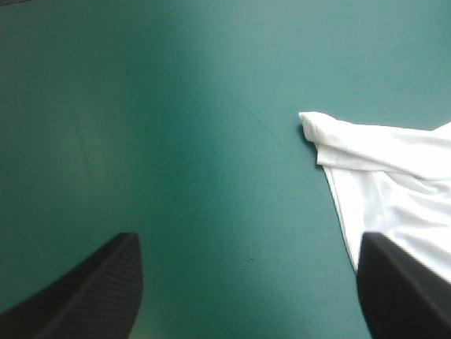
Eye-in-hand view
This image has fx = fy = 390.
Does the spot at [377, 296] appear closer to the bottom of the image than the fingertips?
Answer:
yes
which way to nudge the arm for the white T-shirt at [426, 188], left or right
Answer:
right
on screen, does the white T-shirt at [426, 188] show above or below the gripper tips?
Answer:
above
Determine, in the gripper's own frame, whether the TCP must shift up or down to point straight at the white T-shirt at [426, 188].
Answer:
down
